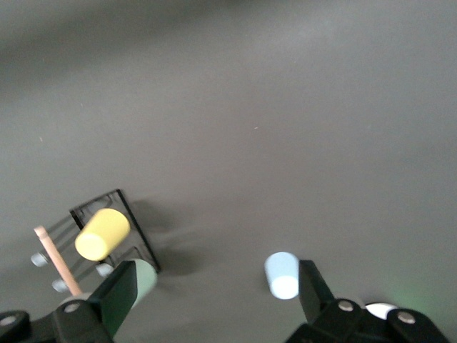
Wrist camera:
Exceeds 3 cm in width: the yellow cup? Yes.
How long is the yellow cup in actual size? 11.7 cm.
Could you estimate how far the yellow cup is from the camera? 53.3 cm.
